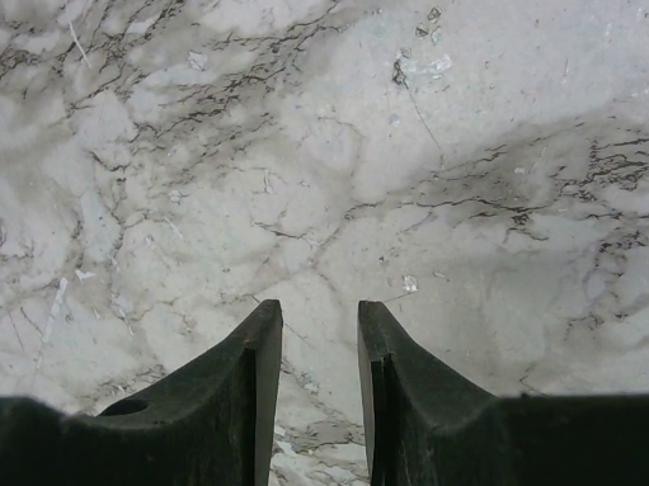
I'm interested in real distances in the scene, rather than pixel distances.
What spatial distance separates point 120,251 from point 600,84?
251 millimetres

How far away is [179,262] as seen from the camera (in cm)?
27.0

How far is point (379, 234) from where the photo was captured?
0.21 m

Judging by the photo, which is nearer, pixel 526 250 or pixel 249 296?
pixel 526 250

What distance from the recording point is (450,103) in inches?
7.26

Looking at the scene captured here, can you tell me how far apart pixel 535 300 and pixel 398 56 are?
10.6 cm

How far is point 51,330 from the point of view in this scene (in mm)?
342

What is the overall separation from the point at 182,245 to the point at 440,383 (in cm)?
20.6

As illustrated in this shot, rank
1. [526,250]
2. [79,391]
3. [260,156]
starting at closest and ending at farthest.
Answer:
1. [526,250]
2. [260,156]
3. [79,391]

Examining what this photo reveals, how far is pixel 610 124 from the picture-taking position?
162mm

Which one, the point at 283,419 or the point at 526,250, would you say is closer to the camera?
the point at 526,250

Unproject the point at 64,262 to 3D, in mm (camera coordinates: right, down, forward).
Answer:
(-163, 12, 317)

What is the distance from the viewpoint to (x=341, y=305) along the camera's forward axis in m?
0.23

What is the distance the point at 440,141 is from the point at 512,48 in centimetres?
4.0

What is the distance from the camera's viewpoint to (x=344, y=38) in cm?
19.8

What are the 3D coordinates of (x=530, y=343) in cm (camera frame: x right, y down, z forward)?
(8.0, 3.9, 19.2)

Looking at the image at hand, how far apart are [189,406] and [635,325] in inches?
6.44

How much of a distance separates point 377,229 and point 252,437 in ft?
0.42

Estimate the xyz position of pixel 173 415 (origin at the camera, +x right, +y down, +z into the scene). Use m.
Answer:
(-0.021, 0.024, 0.069)

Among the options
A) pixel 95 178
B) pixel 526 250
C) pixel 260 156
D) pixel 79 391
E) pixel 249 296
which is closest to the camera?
pixel 526 250

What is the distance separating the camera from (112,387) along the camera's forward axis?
326mm

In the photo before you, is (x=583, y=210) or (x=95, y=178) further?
(x=95, y=178)

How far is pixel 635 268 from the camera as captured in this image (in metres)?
0.17
